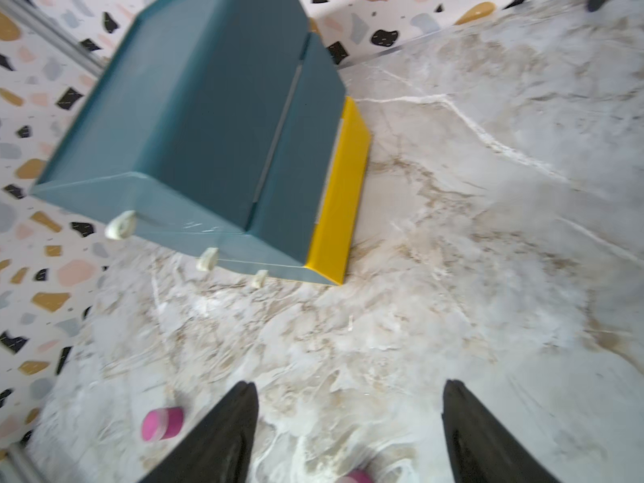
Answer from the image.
- finger-to-magenta can @ <163, 421> gap: 36.8 centimeters
- the yellow side strip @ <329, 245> sideways distance from gripper: left 2.3 centimeters
- fingertips to the yellow side strip along approach axis: 18.9 centimeters
